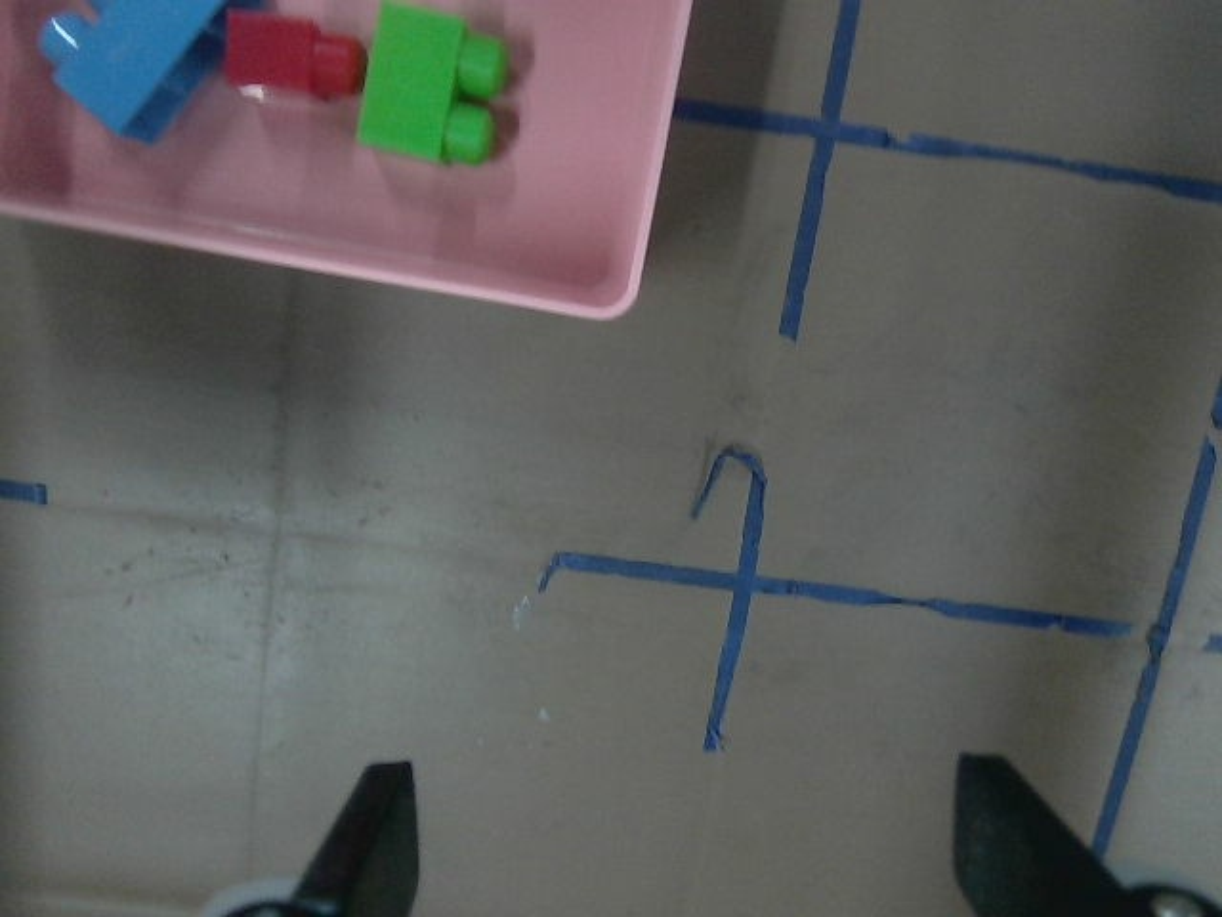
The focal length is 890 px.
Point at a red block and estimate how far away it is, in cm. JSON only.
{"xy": [281, 52], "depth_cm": 39.3}
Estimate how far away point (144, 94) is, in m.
0.39
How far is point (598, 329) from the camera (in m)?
0.46
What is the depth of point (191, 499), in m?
0.47
